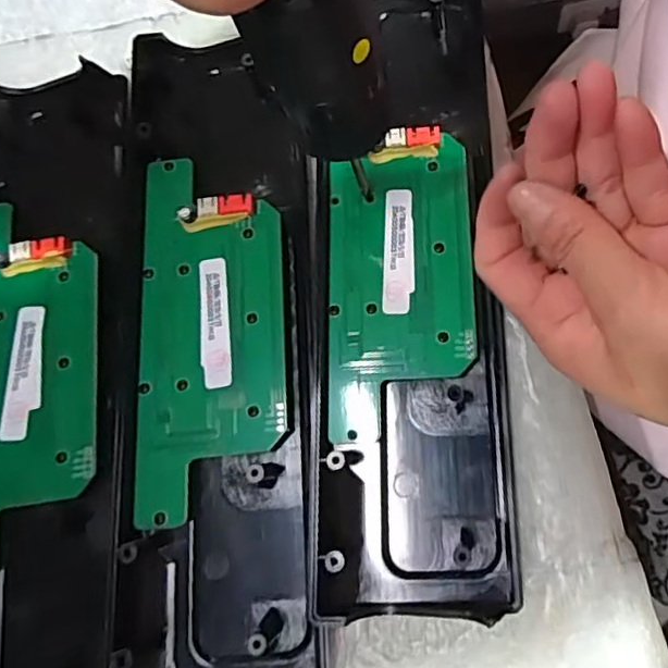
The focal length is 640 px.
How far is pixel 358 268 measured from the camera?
242mm

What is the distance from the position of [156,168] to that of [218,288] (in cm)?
6.0

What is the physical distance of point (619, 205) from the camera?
19.7 cm

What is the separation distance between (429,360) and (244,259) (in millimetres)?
82

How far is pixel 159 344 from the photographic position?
0.825 feet

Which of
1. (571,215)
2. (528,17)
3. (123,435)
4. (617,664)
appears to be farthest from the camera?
(528,17)

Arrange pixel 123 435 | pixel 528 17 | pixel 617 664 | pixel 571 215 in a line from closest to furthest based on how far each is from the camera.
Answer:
1. pixel 571 215
2. pixel 617 664
3. pixel 123 435
4. pixel 528 17

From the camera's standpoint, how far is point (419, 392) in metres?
0.24

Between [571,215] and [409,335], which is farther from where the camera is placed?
[409,335]

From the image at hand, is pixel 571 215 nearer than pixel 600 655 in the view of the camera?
Yes

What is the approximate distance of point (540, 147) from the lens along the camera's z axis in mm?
185

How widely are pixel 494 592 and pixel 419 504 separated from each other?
0.04 m

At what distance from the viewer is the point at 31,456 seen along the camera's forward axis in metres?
0.25

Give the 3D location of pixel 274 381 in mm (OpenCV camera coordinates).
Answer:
(-20, 16, 242)

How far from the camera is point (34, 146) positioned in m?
0.28

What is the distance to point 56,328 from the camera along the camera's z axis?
260mm

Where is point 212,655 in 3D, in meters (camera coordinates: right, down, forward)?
(-0.038, 0.104, 0.234)

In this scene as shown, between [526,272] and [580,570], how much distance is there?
103 mm

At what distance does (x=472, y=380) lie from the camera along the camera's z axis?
0.23 meters

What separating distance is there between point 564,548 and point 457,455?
0.156 ft

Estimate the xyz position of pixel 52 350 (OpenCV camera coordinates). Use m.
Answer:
(-0.104, 0.004, 0.258)

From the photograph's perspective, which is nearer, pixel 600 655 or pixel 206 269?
pixel 600 655

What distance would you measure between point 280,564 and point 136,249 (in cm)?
13.0
